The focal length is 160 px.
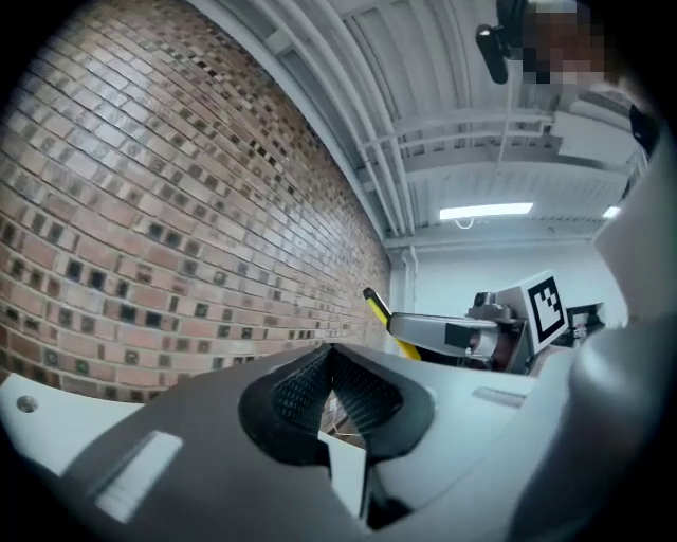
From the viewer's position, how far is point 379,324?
2.306 meters

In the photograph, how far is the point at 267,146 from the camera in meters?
0.656

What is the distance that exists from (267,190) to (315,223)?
1.280ft

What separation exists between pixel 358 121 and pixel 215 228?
4.717 ft

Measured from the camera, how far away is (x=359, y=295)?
1605 millimetres

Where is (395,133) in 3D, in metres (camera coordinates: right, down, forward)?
(0.521, -1.114, 1.060)

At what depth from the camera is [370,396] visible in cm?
6.4

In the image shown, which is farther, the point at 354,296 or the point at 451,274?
the point at 451,274

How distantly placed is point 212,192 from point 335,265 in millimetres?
908

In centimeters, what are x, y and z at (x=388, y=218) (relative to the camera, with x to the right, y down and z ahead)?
(78.6, -68.2, 213.0)

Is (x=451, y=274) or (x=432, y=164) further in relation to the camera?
(x=451, y=274)

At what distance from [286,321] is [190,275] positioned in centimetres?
47.6

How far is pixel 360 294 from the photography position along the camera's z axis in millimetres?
1622

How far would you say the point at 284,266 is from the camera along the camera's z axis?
29.98 inches

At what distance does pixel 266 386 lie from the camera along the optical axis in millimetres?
54

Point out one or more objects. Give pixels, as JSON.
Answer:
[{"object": "strip light", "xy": [487, 213]}]

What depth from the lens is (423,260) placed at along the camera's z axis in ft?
9.485
